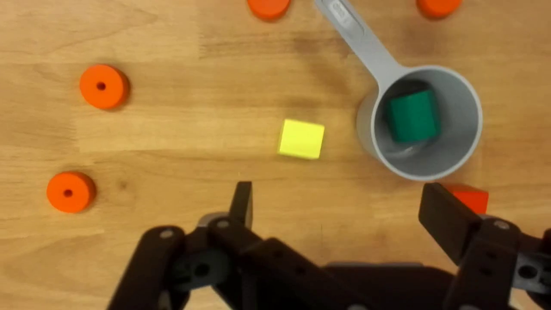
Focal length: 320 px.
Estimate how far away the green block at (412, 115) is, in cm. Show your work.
Real span ≈ 4.0 cm
Endpoints: (408, 94), (417, 142)
Span in pixels = √((417 − 408)² + (142 − 94)²) = 49 px
Depth = focal length × real span ÷ span in pixels = 320 × 4.0 ÷ 49 = 26.1 cm
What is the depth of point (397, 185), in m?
0.302
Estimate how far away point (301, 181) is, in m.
0.295
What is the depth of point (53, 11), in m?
0.260
